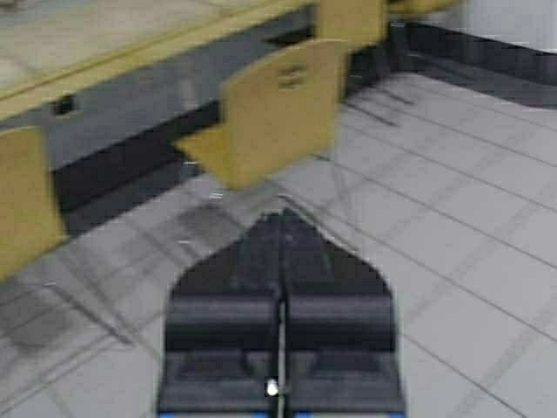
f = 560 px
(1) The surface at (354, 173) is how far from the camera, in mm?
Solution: 2164 millimeters or so.
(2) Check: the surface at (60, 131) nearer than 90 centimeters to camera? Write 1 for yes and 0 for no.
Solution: 0
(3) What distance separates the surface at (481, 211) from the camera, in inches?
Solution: Around 75.2 inches.
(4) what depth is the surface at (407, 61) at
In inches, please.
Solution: Looks like 110.2 inches.
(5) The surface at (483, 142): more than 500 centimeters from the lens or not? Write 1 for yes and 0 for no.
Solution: 0
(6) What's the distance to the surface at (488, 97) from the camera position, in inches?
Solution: 100.1 inches, roughly.
